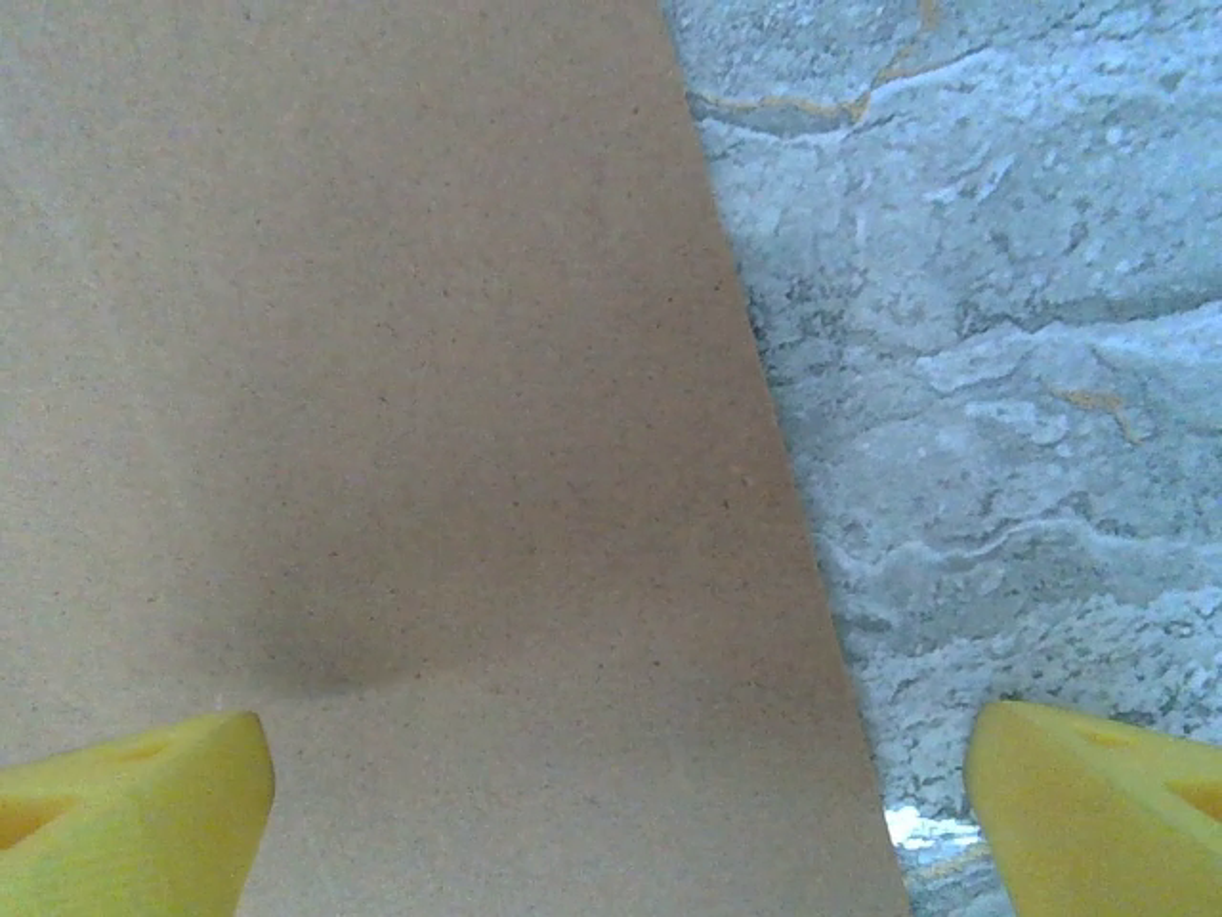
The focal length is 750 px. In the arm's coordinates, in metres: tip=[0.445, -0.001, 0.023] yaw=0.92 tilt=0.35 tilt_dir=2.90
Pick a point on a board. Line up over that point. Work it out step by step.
Board: at (384, 383)
Spot straight below the gripper: (627, 722)
Gap right in the image: about -0.030 m
Gap up in the image: about 0.045 m
Image right, in the arm's axes = (cos(yaw), sin(yaw)) = (cos(0.92), sin(0.92)) = (0.606, 0.796)
Image up, in the arm's axes = (-sin(yaw), cos(yaw)) = (-0.796, 0.606)
Move = gap right * image right + gap up * image up = -0.030 * (0.606, 0.796) + 0.045 * (-0.796, 0.606) = (-0.054, 0.003) m
New position = tip + move = (0.445, -0.001) + (-0.054, 0.003) = (0.391, 0.002) m
Length of the move = sqrt((-0.054)^2 + 0.003^2) = 0.054 m
Lined up already (within 0.02 m)? 0.054 >= 0.02, so no
